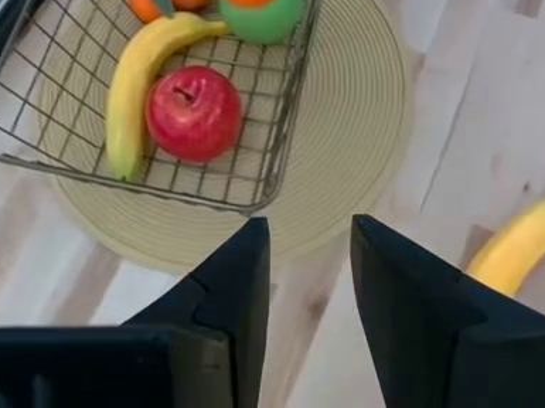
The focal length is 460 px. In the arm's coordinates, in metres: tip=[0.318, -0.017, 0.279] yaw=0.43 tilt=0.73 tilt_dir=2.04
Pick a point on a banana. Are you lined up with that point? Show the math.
Banana: at (166, 34)
Spot straight below the gripper: (291, 313)
Offset right in the picture ≈ -0.115 m
Offset up in the picture ≈ 0.249 m
Picture right, in the arm's axes = (cos(yaw), sin(yaw)) = (cos(0.43), sin(0.43)) = (0.909, 0.417)
Picture up, in the arm's axes = (-sin(yaw), cos(yaw)) = (-0.417, 0.909)
Move = offset right · picture right + offset up · picture up = -0.115 · (0.909, 0.417) + 0.249 · (-0.417, 0.909) = (-0.208, 0.178) m
New position = tip + move = (0.318, -0.017) + (-0.208, 0.178) = (0.110, 0.161) m
Distance to move = √((-0.208)² + 0.178²) = 0.274 m
Lined up (within 0.02 m)? 0.274 ≥ 0.02, so no
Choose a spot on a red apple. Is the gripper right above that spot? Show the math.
Red apple: at (194, 97)
Spot straight below the gripper: (291, 313)
Offset right in the picture ≈ -0.076 m
Offset up in the picture ≈ 0.161 m
Picture right, in the arm's axes = (cos(yaw), sin(yaw)) = (cos(0.43), sin(0.43)) = (0.909, 0.417)
Picture up, in the arm's axes = (-sin(yaw), cos(yaw)) = (-0.417, 0.909)
Move = offset right · picture right + offset up · picture up = -0.076 · (0.909, 0.417) + 0.161 · (-0.417, 0.909) = (-0.136, 0.115) m
New position = tip + move = (0.318, -0.017) + (-0.136, 0.115) = (0.182, 0.098) m
Distance to move = √((-0.136)² + 0.115²) = 0.178 m
Lined up (within 0.02 m)? 0.178 ≥ 0.02, so no
